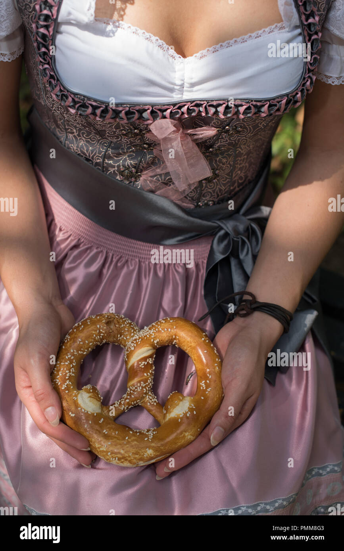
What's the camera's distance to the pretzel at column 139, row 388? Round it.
25 in, roughly.

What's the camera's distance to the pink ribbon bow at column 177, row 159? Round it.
26 in, roughly.

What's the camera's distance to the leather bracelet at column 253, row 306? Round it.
27 in, roughly.

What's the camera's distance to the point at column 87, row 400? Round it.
25 in, roughly.

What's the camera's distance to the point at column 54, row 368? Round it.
25 in, roughly.

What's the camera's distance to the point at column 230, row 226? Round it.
29 in, roughly.

